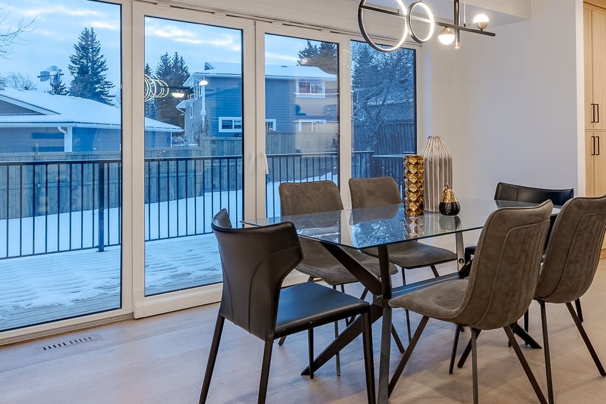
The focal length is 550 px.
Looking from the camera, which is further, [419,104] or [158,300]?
[419,104]

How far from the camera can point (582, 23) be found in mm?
4402

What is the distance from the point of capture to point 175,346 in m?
3.36

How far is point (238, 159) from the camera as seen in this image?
14.1 ft

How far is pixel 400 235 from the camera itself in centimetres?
250

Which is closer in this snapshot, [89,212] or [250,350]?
[250,350]

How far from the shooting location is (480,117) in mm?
5202

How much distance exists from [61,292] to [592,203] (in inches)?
135

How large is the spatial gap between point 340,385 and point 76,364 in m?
1.42

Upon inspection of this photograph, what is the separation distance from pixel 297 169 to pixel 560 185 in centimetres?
229

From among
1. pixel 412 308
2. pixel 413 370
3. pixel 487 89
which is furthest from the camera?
pixel 487 89

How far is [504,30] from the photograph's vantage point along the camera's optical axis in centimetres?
490

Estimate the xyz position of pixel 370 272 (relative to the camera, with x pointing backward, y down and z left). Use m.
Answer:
(-2.68, 0.33, -0.34)

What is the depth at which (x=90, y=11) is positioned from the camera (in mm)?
3653

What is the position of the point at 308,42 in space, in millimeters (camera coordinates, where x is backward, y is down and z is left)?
(-4555, -1350, -61)

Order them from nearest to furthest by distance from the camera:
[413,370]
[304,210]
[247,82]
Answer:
[413,370], [304,210], [247,82]

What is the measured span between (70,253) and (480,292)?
10.6 feet

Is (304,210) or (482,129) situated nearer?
(304,210)

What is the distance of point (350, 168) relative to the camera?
4.87 meters

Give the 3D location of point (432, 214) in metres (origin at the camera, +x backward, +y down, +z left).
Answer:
(-3.11, 0.07, -0.75)

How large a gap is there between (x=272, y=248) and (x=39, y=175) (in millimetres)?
2246

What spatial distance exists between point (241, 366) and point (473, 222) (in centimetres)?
140

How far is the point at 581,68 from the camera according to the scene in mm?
4417
